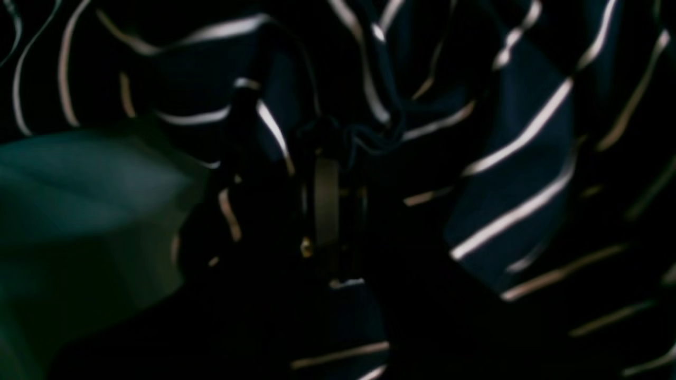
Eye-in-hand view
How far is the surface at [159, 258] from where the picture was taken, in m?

Roughly 0.149 m

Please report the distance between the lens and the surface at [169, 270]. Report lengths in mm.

Roughly 148 mm

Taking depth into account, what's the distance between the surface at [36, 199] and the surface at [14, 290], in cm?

Roughly 4.9 cm

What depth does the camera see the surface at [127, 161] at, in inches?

Roughly 5.7 in

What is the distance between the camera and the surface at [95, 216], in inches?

Roughly 5.9 in

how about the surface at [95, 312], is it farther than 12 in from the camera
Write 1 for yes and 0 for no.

0

